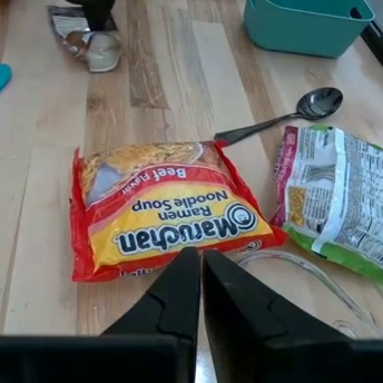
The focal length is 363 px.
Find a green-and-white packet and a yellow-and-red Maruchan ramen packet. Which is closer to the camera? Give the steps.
Green-and-white packet: at (346, 200), depth ≈ 27.6 cm
Yellow-and-red Maruchan ramen packet: at (157, 217), depth ≈ 24.0 cm
Compare the depths: 24.0 < 27.6
Answer: yellow-and-red Maruchan ramen packet
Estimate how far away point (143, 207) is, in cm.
24.2
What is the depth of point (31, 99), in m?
0.345
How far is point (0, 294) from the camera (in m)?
0.236
